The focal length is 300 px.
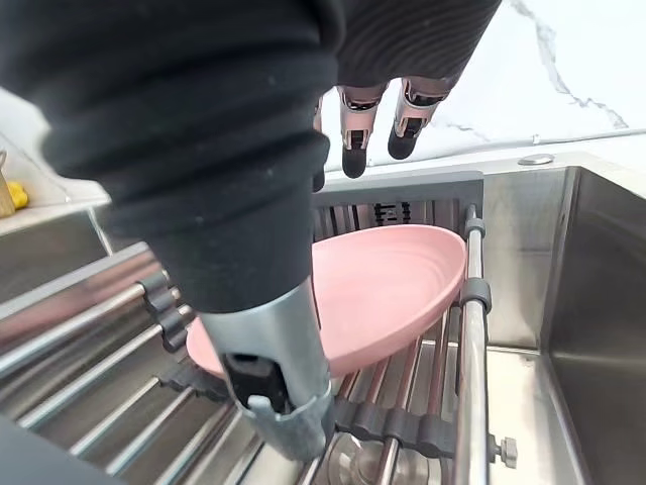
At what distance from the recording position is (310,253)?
0.069 m

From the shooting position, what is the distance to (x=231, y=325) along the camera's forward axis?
2.55 inches

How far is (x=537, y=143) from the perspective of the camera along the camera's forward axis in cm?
35.3

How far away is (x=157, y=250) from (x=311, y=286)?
3.3 centimetres

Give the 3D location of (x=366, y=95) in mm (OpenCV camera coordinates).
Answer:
(21, -65, 125)

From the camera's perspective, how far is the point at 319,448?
0.085 meters

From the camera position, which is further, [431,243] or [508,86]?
[508,86]

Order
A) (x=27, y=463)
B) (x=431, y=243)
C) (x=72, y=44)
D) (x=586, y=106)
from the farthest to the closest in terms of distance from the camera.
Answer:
(x=586, y=106) > (x=431, y=243) > (x=27, y=463) > (x=72, y=44)

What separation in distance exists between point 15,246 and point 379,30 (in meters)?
0.601

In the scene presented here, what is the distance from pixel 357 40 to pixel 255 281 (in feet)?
0.211

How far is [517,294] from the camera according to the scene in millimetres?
294

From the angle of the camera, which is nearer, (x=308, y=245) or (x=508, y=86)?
(x=308, y=245)

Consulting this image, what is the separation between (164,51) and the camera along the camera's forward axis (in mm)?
40

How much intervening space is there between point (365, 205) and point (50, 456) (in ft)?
0.902

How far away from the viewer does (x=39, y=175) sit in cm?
67.3

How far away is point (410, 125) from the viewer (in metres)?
0.152

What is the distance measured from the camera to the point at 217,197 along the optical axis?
4.8cm

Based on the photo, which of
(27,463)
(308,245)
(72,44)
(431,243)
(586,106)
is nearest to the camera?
(72,44)

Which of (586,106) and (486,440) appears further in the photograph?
(586,106)

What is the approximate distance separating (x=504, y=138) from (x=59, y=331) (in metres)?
0.453

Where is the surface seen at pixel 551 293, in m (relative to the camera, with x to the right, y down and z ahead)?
(0.219, 0.037, 0.282)

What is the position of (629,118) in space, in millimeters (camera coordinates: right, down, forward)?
(335, -144, 319)

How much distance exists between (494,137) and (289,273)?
1.297 feet
